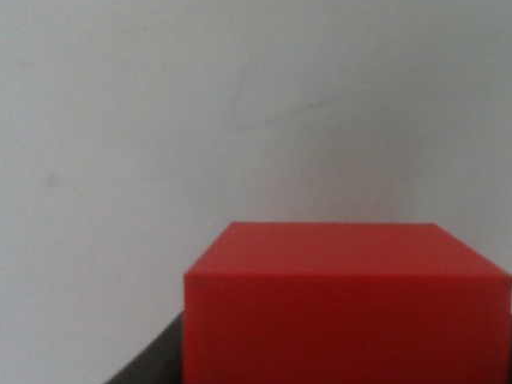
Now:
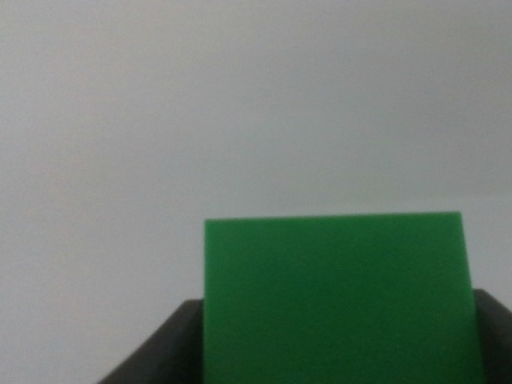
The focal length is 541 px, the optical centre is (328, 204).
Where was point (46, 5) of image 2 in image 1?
out of view
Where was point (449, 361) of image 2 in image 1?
moved
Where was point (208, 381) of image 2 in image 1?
on the gripper
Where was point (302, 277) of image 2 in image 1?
moved
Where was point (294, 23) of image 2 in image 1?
out of view
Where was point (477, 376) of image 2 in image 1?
on the gripper
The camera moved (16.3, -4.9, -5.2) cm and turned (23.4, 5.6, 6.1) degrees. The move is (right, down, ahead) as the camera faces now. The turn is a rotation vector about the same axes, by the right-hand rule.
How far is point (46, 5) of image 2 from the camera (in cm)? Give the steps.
In image 1: out of view, so can't triangulate
Depth by eye ≈ 28.2 cm
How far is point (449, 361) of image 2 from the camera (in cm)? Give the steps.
In image 1: it moved, so can't triangulate
Depth by eye ≈ 10.4 cm
